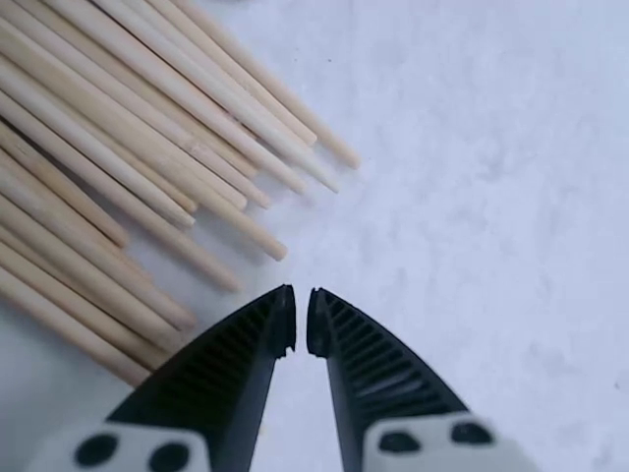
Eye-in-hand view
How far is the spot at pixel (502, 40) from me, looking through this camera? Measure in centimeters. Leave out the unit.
19.2
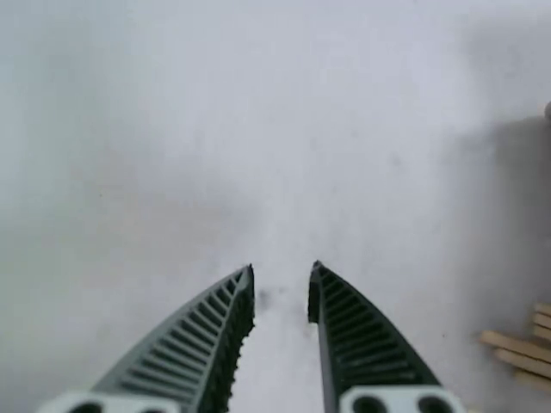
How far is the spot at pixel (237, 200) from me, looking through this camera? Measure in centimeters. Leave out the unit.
18.9
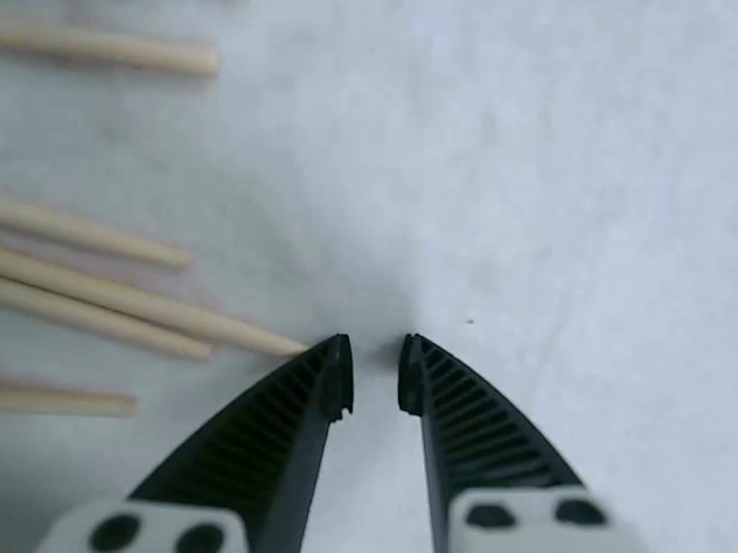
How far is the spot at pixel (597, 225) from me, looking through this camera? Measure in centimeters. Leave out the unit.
15.2
